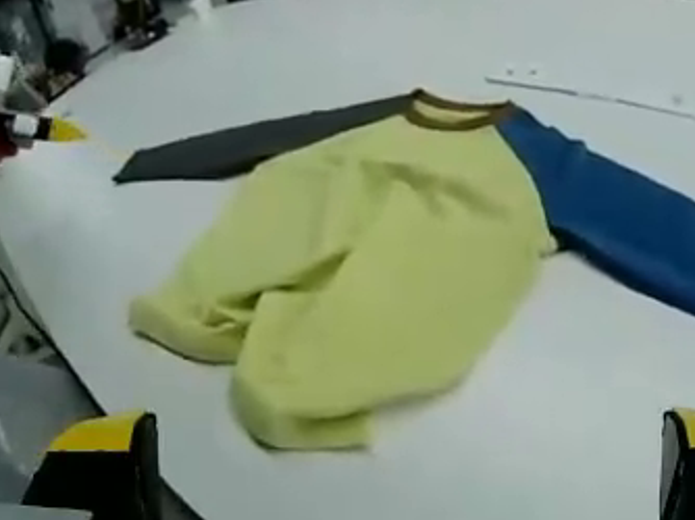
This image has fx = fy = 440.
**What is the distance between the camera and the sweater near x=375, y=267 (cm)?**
From the viewpoint of this photo, the sweater near x=375, y=267 is 35.6 centimetres away.

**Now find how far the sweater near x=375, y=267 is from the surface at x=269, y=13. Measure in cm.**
The surface at x=269, y=13 and the sweater near x=375, y=267 sit about 112.3 centimetres from each other.

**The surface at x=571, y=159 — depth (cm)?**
The camera sees the surface at x=571, y=159 at a depth of 37.8 centimetres.

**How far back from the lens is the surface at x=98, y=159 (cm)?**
The distance between the lens and the surface at x=98, y=159 is 73.4 centimetres.

